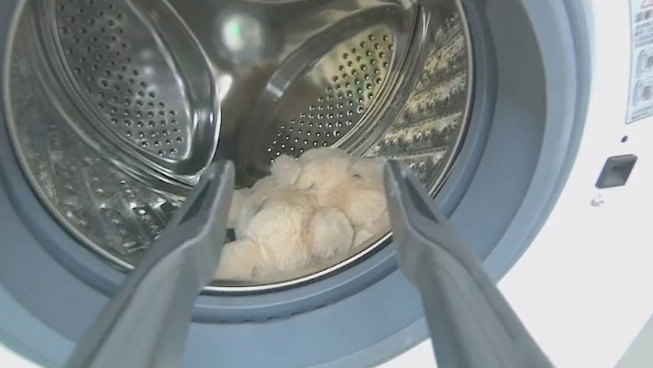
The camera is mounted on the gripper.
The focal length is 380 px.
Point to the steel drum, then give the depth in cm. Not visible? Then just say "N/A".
x=133, y=59, 48.3 centimetres

